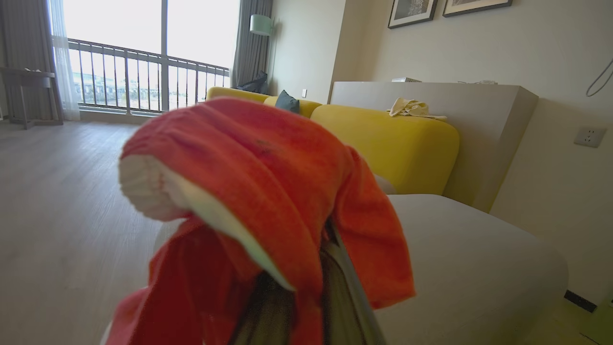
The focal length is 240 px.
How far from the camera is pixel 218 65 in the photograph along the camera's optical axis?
11.190 ft

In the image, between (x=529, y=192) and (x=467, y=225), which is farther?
(x=529, y=192)

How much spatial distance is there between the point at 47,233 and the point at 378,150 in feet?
4.839

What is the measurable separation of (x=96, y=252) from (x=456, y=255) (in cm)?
115.8

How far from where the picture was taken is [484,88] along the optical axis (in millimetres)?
1012

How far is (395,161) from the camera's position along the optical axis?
112.2cm

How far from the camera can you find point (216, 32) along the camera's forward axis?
329.3 cm

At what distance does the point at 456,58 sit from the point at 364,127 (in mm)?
782

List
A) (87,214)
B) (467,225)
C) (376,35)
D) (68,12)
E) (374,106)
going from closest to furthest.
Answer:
(467,225)
(87,214)
(374,106)
(376,35)
(68,12)

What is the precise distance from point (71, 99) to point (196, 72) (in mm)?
1447

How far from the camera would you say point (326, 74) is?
2.188m

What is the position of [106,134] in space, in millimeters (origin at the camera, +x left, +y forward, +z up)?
(2000, 2331, 370)

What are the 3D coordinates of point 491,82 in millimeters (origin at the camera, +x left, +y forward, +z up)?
(-1029, 1289, 494)

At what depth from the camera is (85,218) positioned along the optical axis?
102.7 centimetres

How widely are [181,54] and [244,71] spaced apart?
844mm

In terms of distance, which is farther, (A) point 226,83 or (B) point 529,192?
(A) point 226,83

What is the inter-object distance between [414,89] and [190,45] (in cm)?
315.7

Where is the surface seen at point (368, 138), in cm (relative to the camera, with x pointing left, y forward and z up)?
(-34.1, 128.6, 18.1)

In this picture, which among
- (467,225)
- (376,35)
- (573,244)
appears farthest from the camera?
(376,35)

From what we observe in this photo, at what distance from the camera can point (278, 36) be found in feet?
10.242

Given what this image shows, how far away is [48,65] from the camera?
7.637 feet

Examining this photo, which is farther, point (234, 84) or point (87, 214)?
point (234, 84)

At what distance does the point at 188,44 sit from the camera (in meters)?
3.187
